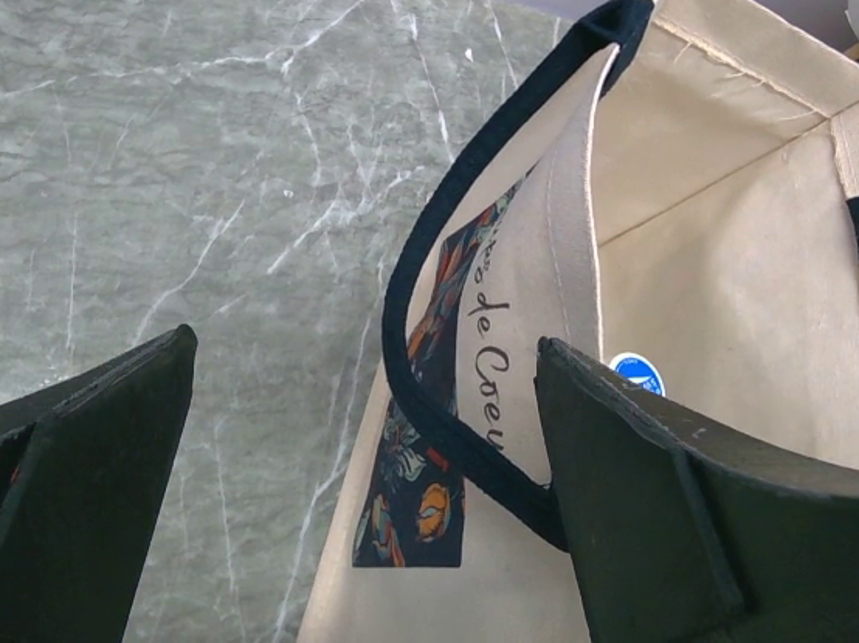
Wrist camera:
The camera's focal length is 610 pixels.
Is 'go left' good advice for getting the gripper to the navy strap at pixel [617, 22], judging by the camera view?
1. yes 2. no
2
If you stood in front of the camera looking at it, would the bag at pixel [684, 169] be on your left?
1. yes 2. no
1
